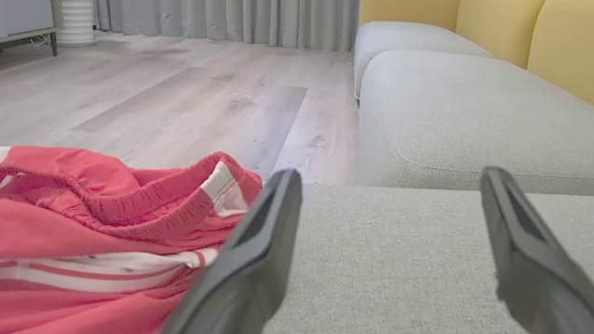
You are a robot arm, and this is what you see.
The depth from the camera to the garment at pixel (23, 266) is 0.3 metres.
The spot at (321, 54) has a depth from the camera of 3.5 metres.
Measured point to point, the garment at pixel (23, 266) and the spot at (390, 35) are 2.0 metres apart.
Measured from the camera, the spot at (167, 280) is 0.3 metres away.
